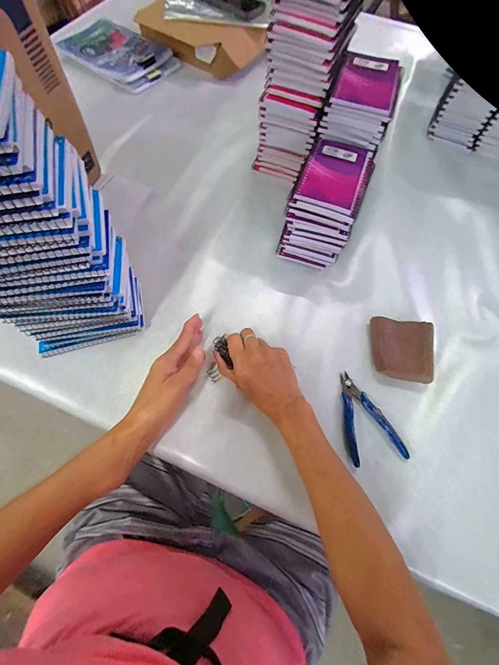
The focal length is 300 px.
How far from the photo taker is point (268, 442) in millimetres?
385

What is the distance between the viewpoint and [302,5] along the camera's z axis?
0.366 meters

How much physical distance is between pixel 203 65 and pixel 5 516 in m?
0.911

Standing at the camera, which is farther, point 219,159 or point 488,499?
point 219,159

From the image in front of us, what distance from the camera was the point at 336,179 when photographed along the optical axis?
430 millimetres

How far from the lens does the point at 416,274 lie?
1.650 feet

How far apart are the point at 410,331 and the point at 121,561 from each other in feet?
1.654

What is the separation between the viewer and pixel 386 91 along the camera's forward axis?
1.416ft

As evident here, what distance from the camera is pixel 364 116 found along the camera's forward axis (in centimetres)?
42.6

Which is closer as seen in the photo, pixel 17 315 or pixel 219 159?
pixel 17 315

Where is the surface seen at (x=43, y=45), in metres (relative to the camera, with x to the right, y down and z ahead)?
(-0.261, -0.363, 0.386)

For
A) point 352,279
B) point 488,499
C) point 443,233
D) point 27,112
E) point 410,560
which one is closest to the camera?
point 27,112

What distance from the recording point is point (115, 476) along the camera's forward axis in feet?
1.037

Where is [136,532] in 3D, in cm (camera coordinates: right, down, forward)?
(-16.6, 29.6, 45.0)

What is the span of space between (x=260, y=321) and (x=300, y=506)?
24.4 centimetres

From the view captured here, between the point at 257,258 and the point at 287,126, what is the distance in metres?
0.215

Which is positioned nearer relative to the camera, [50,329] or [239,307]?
[50,329]

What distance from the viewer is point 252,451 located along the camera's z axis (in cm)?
38.3

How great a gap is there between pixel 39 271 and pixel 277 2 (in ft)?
1.392

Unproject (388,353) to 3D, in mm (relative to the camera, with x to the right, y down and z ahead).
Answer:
(194, 30, 426)

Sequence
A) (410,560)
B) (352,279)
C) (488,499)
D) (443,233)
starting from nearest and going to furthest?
(410,560) → (488,499) → (352,279) → (443,233)

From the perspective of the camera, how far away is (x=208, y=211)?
53.9 cm

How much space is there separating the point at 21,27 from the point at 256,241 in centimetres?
38.1
